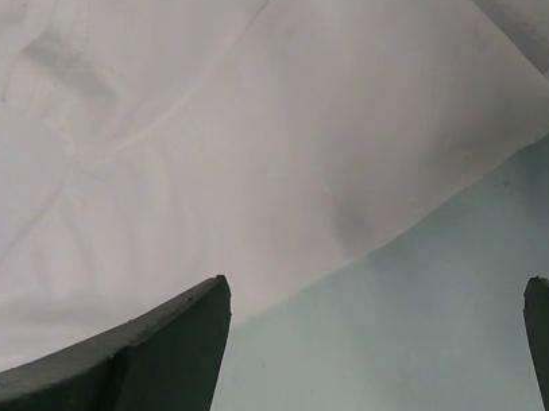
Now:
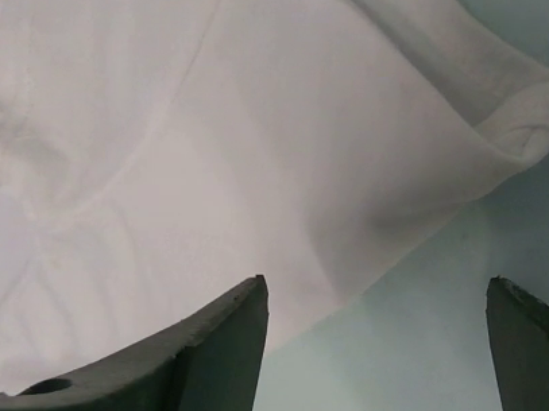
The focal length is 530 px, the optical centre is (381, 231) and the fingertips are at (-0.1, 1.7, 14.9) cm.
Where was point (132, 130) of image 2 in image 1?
[188, 70]
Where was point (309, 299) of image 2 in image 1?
[347, 239]
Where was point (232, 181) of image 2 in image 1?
[286, 124]
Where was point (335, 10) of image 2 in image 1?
out of view
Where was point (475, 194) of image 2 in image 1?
[533, 136]
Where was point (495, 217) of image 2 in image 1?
[535, 168]
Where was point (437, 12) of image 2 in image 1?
out of view
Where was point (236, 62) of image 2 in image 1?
[307, 10]
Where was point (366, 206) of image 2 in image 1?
[422, 147]
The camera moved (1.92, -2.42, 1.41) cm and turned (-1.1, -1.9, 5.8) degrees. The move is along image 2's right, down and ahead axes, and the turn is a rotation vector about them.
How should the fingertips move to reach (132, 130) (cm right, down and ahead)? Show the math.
Same point in image 1: (188, 70)
Lens distortion: small
Corrected for the turn = (188, 70) rotated by (1.1, 1.9, -5.8) degrees = (191, 80)
Parallax in x = 191 - 132 = 59 px
Pixels from centre = 191 - 381 = -190 px
Depth = (focal length × move right - pixels from centre × move ahead) / parallax = (530 × 1.92 - (-190) × 1.41) / 59 = (1017.6 - (-267.9)) / 59 = 1285.5 / 59 = 21.8 cm
Right of the camera = (x - centre x) × depth / focal length = (132 - 381) × 21.8 / 530 = -10.2 cm
Down from the camera = (y - centre y) × depth / focal length = (130 - 231) × 21.8 / 530 = -4.2 cm
Offset = (right, down, depth) - fingertips = (-10.2, -4.2, 21.8) - (-0.1, 1.7, 14.9) = (-10.1, -5.9, 6.9) cm
If I closed now, would that point be between the fingertips? no
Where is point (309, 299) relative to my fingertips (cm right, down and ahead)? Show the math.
Same point in image 1: (347, 239)
Lens distortion: small
Corrected for the turn = (347, 239) rotated by (1.1, 1.9, -5.8) degrees = (365, 231)
Parallax in y = 231 - 299 = -68 px
Pixels from centre = 231 - 231 = 0 px
Depth = (focal length × move down - pixels from centre × move ahead) / parallax = (530 × (-2.42) - 0 × 1.41) / (-68) = (-1282.6 - 0) / (-68) = -1282.6 / (-68) = 18.9 cm
Right of the camera = (x - centre x) × depth / focal length = (309 - 381) × 18.9 / 530 = -2.6 cm
Down from the camera = (y - centre y) × depth / focal length = (299 - 231) × 18.9 / 530 = 2.4 cm
Offset = (right, down, depth) - fingertips = (-2.6, 2.4, 18.9) - (-0.1, 1.7, 14.9) = (-2.5, 0.7, 4.0) cm
If I closed now, would that point be between the fingertips? no
